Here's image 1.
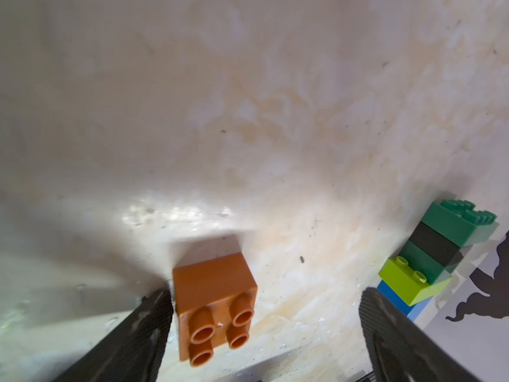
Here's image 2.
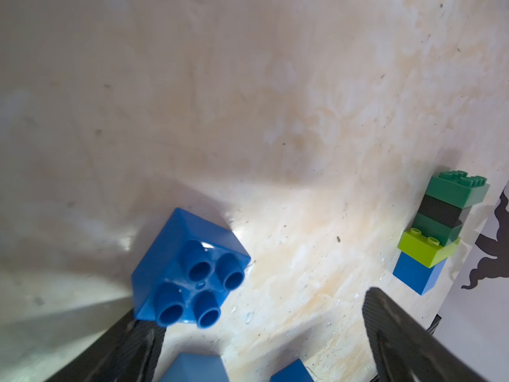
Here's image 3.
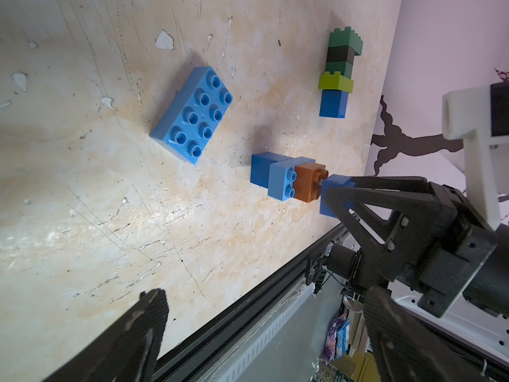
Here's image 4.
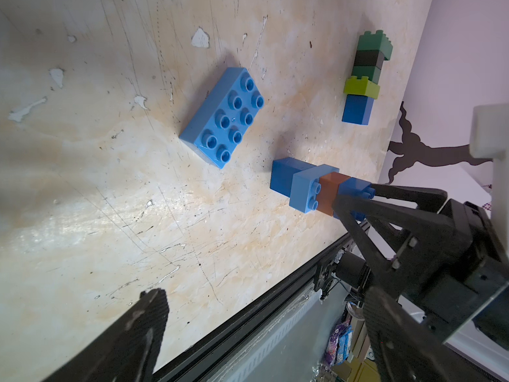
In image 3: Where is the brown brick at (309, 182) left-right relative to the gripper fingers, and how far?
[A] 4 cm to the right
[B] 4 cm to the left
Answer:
A
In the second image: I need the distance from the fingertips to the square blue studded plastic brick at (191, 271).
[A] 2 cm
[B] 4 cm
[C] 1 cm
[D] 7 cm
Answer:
B
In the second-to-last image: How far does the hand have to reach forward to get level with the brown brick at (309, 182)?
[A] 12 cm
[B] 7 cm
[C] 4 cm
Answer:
A
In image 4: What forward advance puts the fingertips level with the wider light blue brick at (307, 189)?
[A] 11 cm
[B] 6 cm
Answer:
A
